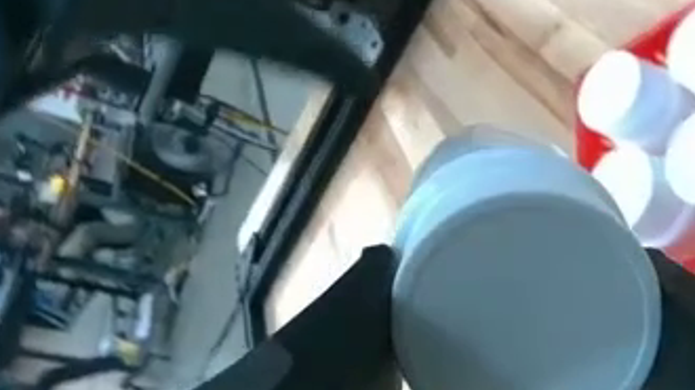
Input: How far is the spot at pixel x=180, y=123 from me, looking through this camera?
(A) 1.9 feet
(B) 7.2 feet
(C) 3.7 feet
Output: C
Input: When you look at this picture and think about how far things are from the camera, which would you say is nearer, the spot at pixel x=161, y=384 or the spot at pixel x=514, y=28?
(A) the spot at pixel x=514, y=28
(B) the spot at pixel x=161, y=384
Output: A
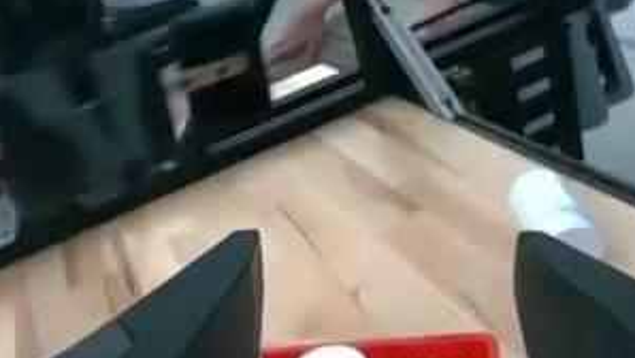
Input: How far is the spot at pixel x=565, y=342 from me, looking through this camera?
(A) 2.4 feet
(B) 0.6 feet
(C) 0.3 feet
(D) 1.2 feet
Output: C
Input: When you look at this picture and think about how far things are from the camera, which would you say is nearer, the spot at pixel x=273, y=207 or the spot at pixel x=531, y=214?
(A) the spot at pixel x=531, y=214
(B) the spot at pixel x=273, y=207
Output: A
